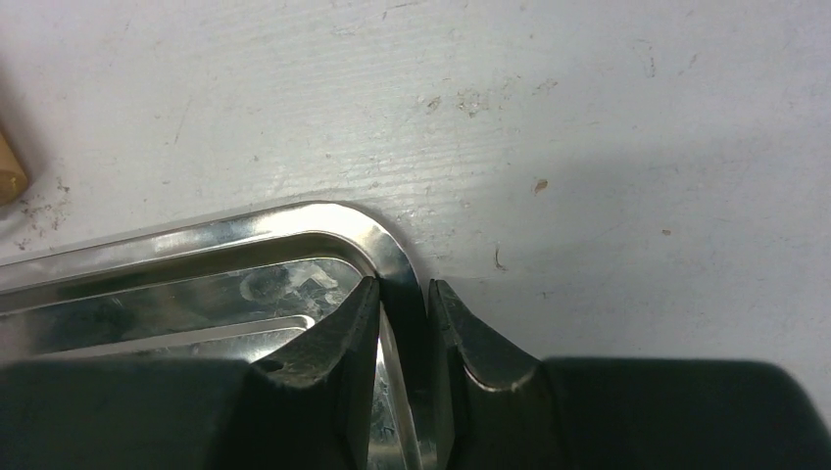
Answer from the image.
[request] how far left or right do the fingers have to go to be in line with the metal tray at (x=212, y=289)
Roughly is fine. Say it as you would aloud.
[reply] Left by eight centimetres
